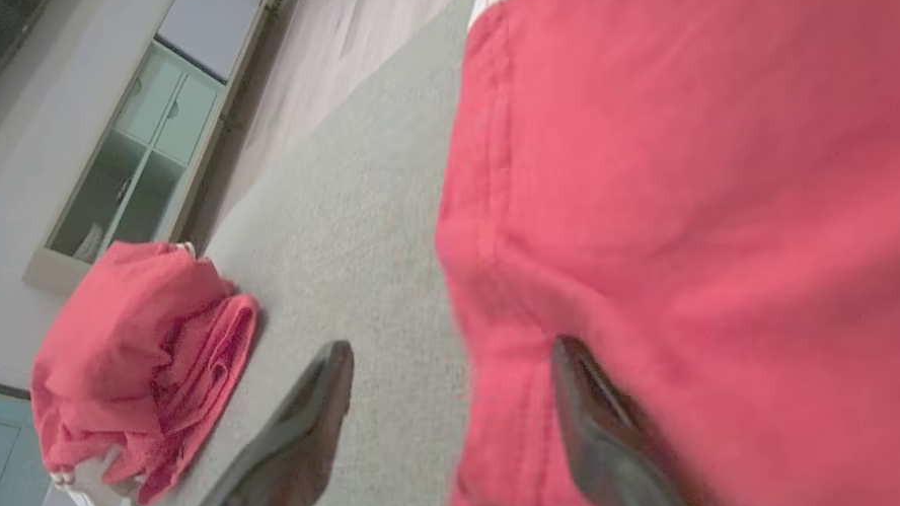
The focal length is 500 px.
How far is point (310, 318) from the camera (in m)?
0.25
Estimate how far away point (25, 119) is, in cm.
192.5
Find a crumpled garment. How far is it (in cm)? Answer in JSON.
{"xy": [141, 355], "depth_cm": 29.2}
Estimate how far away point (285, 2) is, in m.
2.81
